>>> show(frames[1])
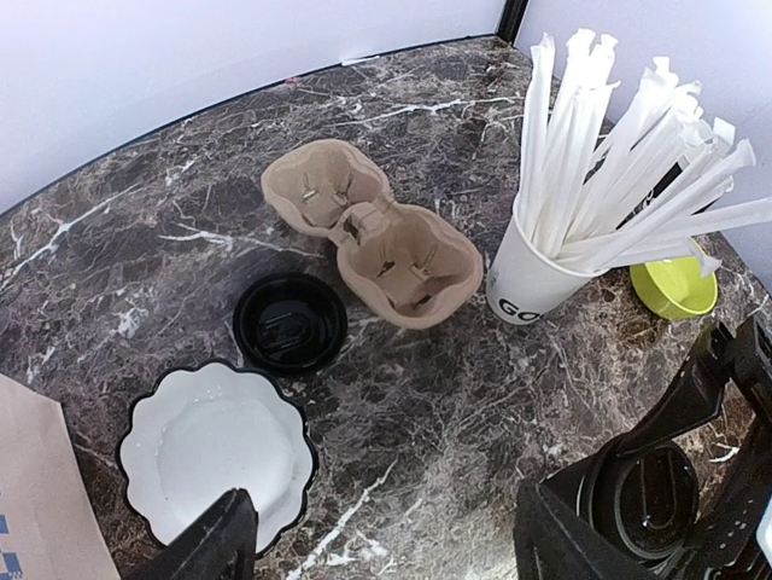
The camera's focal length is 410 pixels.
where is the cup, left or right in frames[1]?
right
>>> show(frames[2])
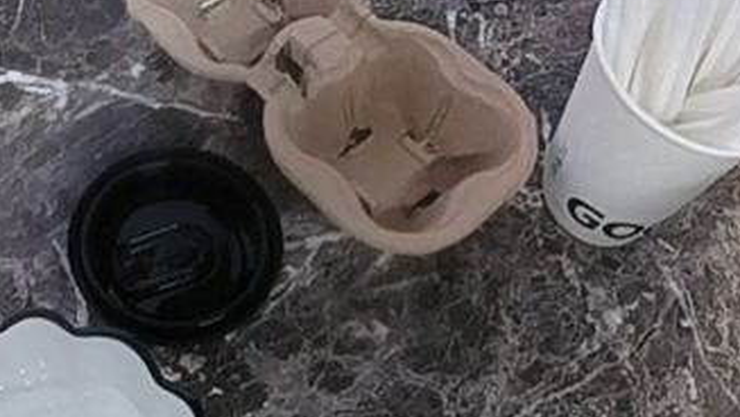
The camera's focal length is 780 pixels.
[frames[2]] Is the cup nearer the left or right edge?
right
